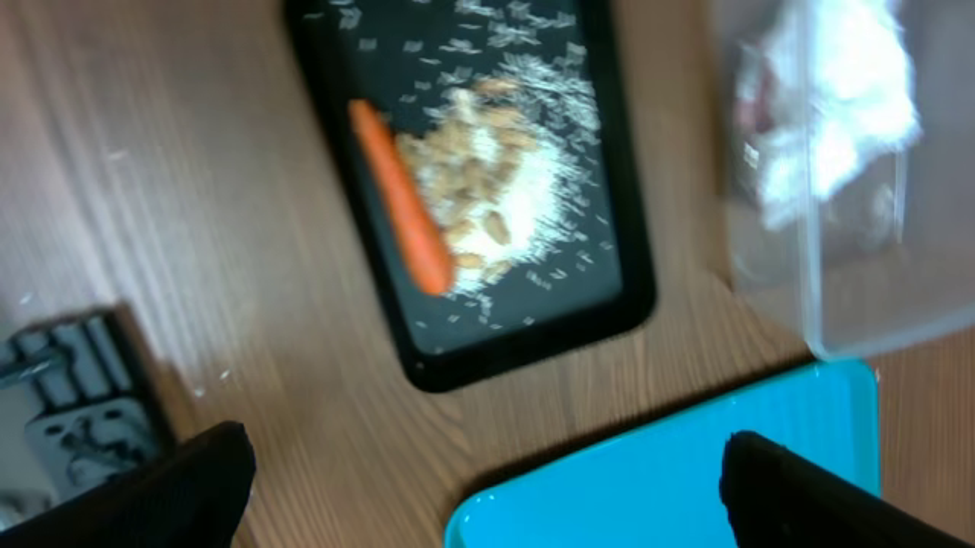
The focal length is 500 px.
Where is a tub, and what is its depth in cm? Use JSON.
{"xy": [853, 198], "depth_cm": 40.4}
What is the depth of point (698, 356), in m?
0.422
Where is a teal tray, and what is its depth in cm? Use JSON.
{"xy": [640, 487], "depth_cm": 44.8}
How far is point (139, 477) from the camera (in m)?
0.069
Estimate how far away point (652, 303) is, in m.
0.378
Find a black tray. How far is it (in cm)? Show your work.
Position in the image: (625, 229)
Endpoints: (349, 202), (626, 109)
Apparent size = √((626 − 349)² + (202 − 109)²) = 292 px
Actual size ≈ 19.7 cm
Depth = focal length × actual size ÷ apparent size = 500 × 19.7 ÷ 292 = 33.7 cm
